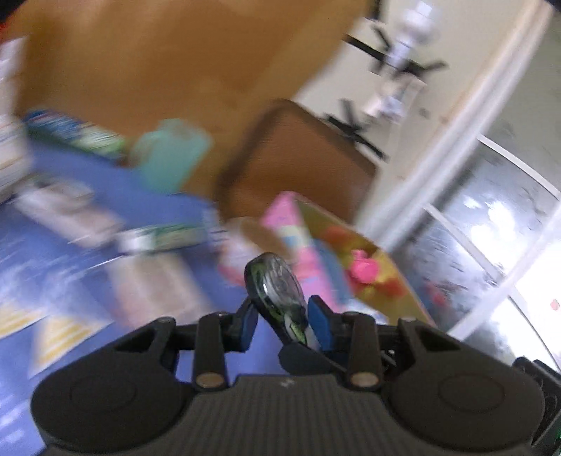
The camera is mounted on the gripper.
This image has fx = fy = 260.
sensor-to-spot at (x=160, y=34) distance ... 28.3 cm
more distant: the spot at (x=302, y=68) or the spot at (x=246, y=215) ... the spot at (x=246, y=215)
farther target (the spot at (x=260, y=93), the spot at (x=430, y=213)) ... the spot at (x=430, y=213)
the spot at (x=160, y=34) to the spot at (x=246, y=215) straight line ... 38.1 cm
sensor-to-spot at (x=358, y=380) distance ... 5.8 cm
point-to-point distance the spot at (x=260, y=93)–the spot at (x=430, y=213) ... 54.5 cm
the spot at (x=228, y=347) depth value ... 9.7 cm
